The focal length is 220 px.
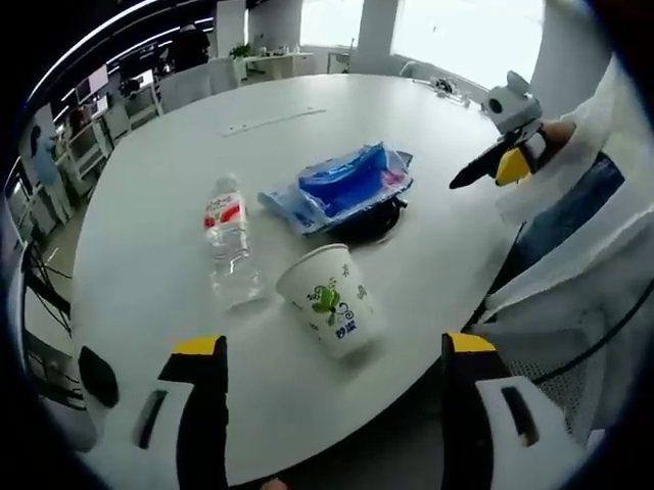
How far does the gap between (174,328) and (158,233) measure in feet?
0.513

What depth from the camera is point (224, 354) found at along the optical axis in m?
0.087

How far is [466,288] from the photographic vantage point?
0.229 metres

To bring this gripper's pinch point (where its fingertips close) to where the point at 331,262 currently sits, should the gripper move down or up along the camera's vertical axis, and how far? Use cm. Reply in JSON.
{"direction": "up", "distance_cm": 3.5}

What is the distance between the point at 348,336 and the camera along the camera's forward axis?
0.509 ft

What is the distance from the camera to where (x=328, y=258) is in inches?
6.48

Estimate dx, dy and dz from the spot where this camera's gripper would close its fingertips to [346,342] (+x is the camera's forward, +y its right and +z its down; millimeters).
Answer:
(30, 12, 27)

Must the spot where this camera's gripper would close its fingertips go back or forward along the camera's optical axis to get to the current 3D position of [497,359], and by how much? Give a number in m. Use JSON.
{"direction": "back", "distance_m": 0.061}

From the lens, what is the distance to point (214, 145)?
0.392m

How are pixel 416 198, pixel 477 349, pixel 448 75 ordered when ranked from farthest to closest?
pixel 448 75 → pixel 416 198 → pixel 477 349

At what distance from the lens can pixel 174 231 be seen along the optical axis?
249mm

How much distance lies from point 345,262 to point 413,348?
115 mm

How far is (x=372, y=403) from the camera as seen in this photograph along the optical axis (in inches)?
6.06

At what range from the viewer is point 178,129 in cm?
47.6

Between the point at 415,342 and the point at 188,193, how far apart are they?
0.391 m

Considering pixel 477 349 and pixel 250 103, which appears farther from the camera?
pixel 250 103

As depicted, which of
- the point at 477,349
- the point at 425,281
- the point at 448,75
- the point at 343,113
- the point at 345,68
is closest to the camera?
the point at 477,349

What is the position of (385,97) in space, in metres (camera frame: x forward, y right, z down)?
(0.695, 0.201, -0.575)

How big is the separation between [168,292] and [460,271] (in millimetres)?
367

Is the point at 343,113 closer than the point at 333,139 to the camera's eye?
No

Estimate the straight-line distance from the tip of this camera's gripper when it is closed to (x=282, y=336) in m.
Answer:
0.089

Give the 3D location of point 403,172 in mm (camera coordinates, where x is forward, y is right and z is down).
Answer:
(260, 89, -92)

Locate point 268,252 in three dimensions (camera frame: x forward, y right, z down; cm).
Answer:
(24.2, -7.7, 1.2)

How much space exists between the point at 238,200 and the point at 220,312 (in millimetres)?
123

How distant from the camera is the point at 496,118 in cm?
19.7

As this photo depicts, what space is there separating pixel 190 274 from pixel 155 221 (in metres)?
0.143

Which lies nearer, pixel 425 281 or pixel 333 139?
pixel 425 281
